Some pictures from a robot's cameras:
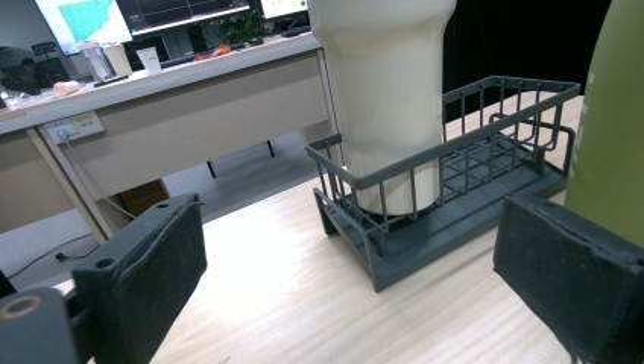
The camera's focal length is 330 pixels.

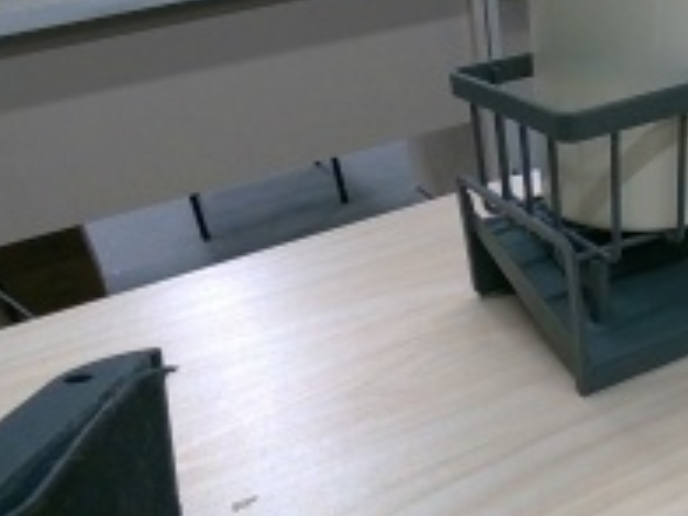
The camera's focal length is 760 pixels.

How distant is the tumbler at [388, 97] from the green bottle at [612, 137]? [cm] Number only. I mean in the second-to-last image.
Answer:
14.7
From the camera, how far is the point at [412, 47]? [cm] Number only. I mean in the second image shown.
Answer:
157.3
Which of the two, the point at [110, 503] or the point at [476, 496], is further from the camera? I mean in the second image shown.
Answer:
point at [476, 496]
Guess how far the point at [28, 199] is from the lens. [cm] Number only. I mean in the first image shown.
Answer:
125.0
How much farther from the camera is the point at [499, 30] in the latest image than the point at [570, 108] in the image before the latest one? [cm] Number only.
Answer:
109.9
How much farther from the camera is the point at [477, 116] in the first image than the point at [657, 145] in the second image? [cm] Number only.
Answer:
29.1
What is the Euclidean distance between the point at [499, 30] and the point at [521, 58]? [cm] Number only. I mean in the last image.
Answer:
137.8
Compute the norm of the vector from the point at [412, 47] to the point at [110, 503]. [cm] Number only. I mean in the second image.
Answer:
156.7
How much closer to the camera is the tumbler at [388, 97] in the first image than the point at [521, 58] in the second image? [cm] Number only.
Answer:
9.2
